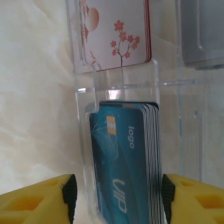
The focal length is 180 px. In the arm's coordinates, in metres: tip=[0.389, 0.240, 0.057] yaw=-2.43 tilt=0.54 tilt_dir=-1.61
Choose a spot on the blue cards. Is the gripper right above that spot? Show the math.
Blue cards: pixel (123, 177)
Going straight down, the gripper lands at: (107, 170)
Error right in the image: about 0.007 m
Error up in the image: about -0.002 m
Image right, in the arm's axes = (cos(yaw), sin(yaw)) = (cos(-2.43), sin(-2.43)) = (-0.757, -0.653)
Image up, in the arm's axes = (-sin(yaw), cos(yaw)) = (0.653, -0.757)
Move = error right * image right + error up * image up = 0.007 * (-0.757, -0.653) + (-0.002) * (0.653, -0.757) = (-0.007, -0.003) m
Goal = tip + move = (0.389, 0.240) + (-0.007, -0.003) = (0.382, 0.237) m
Distance to move = sqrt((-0.007)^2 + (-0.003)^2) = 0.008 m
Lined up (within 0.02 m)? 0.008 < 0.02, so yes
